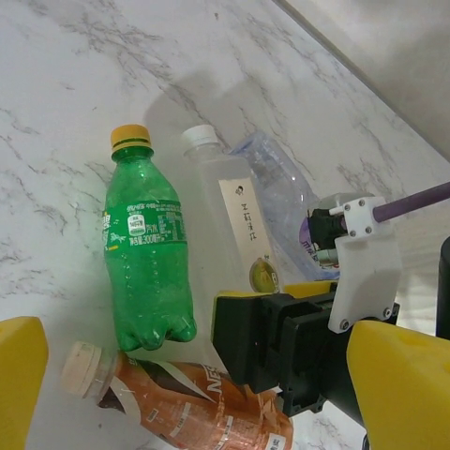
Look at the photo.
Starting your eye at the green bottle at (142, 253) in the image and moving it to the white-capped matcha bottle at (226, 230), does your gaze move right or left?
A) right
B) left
A
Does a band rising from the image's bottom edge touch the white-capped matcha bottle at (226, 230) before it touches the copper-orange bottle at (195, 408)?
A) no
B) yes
A
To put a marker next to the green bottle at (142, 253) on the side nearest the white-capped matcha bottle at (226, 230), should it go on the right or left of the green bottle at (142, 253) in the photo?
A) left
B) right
B
